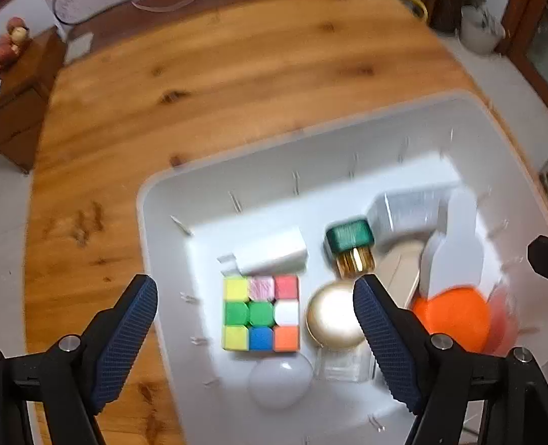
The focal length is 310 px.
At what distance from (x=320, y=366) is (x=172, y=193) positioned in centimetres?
18.9

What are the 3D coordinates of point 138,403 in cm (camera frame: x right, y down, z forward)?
(-12.3, 17.5, 23.7)

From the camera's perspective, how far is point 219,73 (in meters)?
0.37

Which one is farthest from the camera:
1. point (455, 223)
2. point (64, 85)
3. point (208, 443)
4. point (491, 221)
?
point (64, 85)

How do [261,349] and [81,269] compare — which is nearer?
[261,349]

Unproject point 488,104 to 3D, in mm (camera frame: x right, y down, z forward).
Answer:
(298, -152, 327)

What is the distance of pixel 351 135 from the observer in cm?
24.1

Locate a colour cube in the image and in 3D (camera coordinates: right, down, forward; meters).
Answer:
(262, 313), at (-0.008, 0.064, 0.211)

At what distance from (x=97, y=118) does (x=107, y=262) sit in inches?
8.51

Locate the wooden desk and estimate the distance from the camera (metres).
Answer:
(201, 72), 0.379 metres

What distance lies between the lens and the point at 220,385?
24.0 centimetres

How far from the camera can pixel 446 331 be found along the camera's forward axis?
20.1 cm

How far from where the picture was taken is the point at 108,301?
27.5 cm

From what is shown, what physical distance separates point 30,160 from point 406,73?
5.038 ft

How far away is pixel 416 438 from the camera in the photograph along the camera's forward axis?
0.05 meters

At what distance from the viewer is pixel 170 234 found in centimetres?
25.3

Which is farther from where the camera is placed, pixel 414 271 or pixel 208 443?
pixel 414 271

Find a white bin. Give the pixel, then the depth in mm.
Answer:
(171, 209), 251 mm

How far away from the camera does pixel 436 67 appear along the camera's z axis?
355mm

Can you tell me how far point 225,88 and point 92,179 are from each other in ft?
0.67

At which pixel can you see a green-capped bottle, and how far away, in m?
(350,246), 0.240 m

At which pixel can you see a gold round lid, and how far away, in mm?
[335, 317], 214 mm
